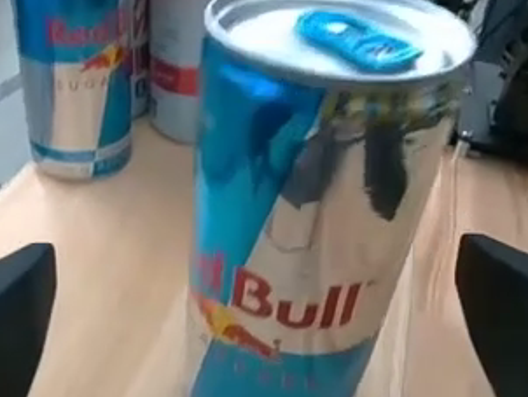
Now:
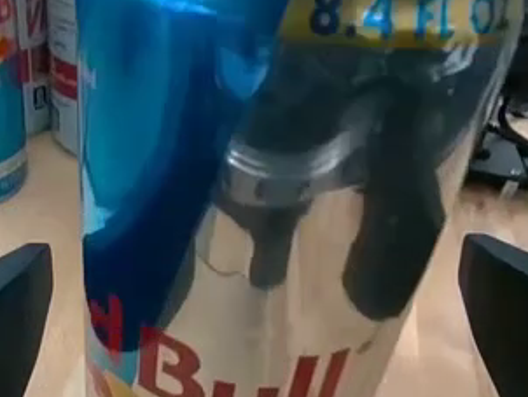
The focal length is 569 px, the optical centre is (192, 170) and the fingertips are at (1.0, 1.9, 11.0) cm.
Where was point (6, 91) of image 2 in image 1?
[119, 87]
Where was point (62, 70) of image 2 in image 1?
[160, 69]
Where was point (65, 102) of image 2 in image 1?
[162, 94]
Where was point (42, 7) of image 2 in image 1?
[146, 16]
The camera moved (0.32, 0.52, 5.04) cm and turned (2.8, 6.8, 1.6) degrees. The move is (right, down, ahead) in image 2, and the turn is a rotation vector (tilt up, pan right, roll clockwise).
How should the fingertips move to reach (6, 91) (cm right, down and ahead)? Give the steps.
Same point in image 1: (119, 87)
Lens distortion: small
Corrected for the turn = (119, 87) rotated by (-2.8, -6.8, -1.6) degrees = (48, 117)
Disparity in x = 48 − 6 = 42 px
Pixels from centre = 48 − 192 = -144 px
Depth = (focal length × move right − pixels from centre × move ahead) ÷ disparity = (569 × 0.32 − (-144) × 5.04) ÷ 42 = (182.08 − (-725.76)) ÷ 42 = 907.84 ÷ 42 = 21.6 cm
Right of the camera = (x − centre x) × depth ÷ focal length = (6 − 192) × 21.6 ÷ 569 = -7.1 cm
Down from the camera = (y − centre y) × depth ÷ focal length = (91 − 170) × 21.6 ÷ 569 = -3.0 cm
From the fingertips = (right, down, depth) − fingertips = (-7.1, -3.0, 21.6) − (1.0, 1.9, 11.0) = (-8.1, -4.9, 10.6) cm
Between the fingers? no
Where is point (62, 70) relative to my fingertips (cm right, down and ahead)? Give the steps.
Same point in image 1: (160, 69)
Lens distortion: small
Corrected for the turn = (160, 69) rotated by (-2.8, -6.8, -1.6) degrees = (90, 98)
Disparity in x = 90 − 62 = 28 px
Pixels from centre = 90 − 192 = -102 px
Depth = (focal length × move right − pixels from centre × move ahead) ÷ disparity = (569 × 0.32 − (-102) × 5.04) ÷ 28 = (182.08 − (-514.08)) ÷ 28 = 696.16 ÷ 28 = 24.9 cm
Right of the camera = (x − centre x) × depth ÷ focal length = (62 − 192) × 24.9 ÷ 569 = -5.7 cm
Down from the camera = (y − centre y) × depth ÷ focal length = (70 − 170) × 24.9 ÷ 569 = -4.4 cm
From the fingertips = (right, down, depth) − fingertips = (-5.7, -4.4, 24.9) − (1.0, 1.9, 11.0) = (-6.7, -6.3, 13.9) cm
Between the fingers? no
